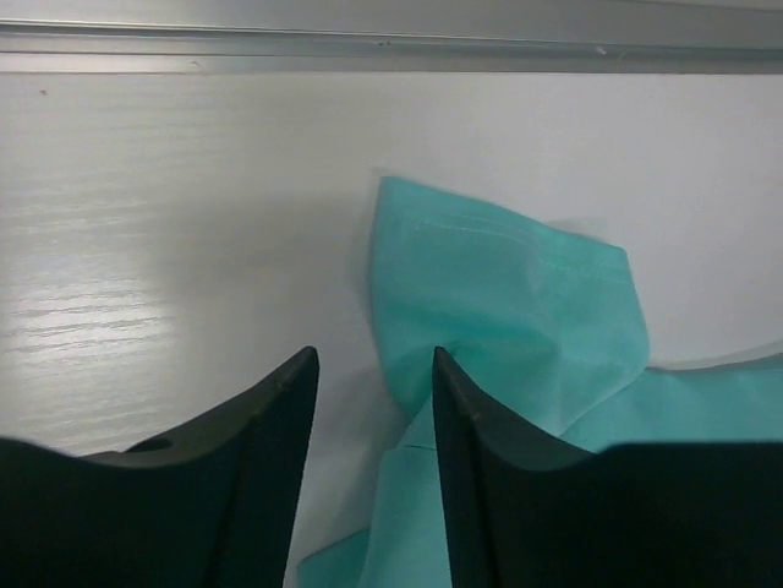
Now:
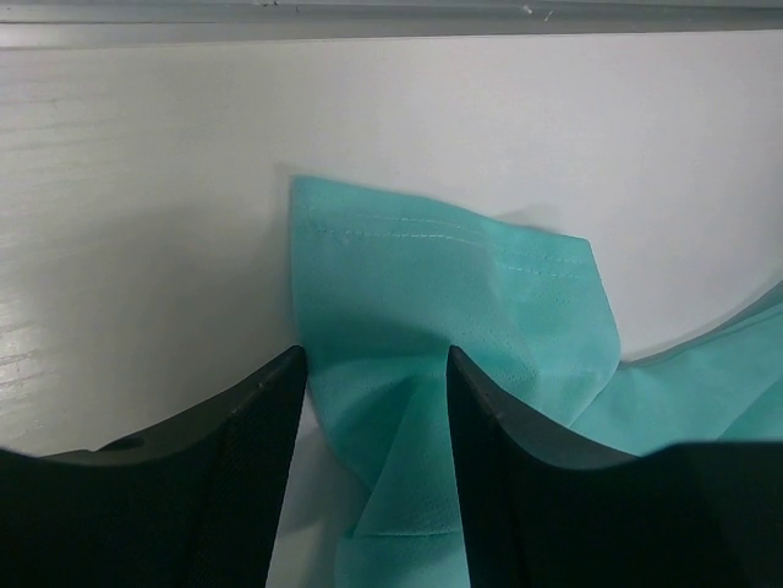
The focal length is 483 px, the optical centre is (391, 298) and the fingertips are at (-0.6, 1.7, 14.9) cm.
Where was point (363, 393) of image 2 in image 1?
[417, 346]
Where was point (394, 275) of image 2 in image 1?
[453, 258]
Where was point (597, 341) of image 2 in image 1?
[626, 338]
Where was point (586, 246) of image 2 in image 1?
[622, 255]
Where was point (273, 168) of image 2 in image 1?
[370, 170]
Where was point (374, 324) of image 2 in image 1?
[432, 294]
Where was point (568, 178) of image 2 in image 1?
[621, 198]
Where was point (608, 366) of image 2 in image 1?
[636, 364]
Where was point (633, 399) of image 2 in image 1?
[661, 400]
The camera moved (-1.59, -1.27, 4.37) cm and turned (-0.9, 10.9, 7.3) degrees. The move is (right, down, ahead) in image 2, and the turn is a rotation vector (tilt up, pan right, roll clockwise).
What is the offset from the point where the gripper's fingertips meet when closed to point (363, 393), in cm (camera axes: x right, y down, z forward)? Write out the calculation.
Same point in image 1: (417, 346)
Lens distortion: small
With the camera's turn undone = (417, 346) rotated by (0.9, -10.9, -7.3) degrees = (330, 341)
Parallax in y = 341 - 393 = -52 px
Pixels from centre = 341 - 298 = 43 px
Depth = (focal length * move down - pixels from centre * move ahead) / parallax = (483 * (-1.27) - 43 * 4.37) / (-52) = (-613.41 - 187.91) / (-52) = -801.32 / (-52) = 15.4 cm
Right of the camera = (x - centre x) * depth / focal length = (363 - 391) * 15.4 / 483 = -0.9 cm
Down from the camera = (y - centre y) * depth / focal length = (393 - 298) * 15.4 / 483 = 3.0 cm
From the fingertips = (right, down, depth) - fingertips = (-0.9, 3.0, 15.4) - (-0.6, 1.7, 14.9) = (-0.3, 1.3, 0.5) cm
Between the fingers? maybe
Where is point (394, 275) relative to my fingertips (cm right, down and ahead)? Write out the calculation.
Same point in image 1: (453, 258)
Lens distortion: small
With the camera's turn undone = (453, 258) rotated by (0.9, -10.9, -7.3) degrees = (355, 249)
Parallax in x = 355 - 394 = -39 px
Pixels from centre = 355 - 391 = -36 px
Depth = (focal length * move right - pixels from centre * move ahead) / parallax = (483 * (-1.59) - (-36) * 4.37) / (-39) = (-767.97 - (-157.32)) / (-39) = -610.65 / (-39) = 15.7 cm
Right of the camera = (x - centre x) * depth / focal length = (394 - 391) * 15.7 / 483 = 0.1 cm
Down from the camera = (y - centre y) * depth / focal length = (275 - 298) * 15.7 / 483 = -0.7 cm
From the fingertips = (right, down, depth) - fingertips = (0.1, -0.7, 15.7) - (-0.6, 1.7, 14.9) = (0.7, -2.4, 0.8) cm
Between the fingers? no
